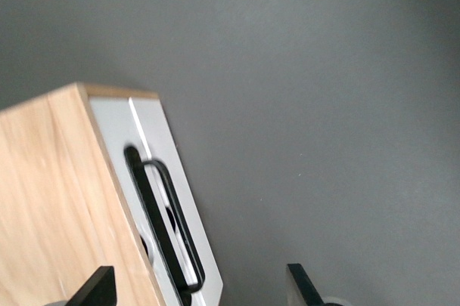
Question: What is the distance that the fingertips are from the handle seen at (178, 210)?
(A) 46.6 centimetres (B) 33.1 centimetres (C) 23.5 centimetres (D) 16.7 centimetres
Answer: D

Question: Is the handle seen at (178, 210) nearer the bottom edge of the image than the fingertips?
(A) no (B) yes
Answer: A

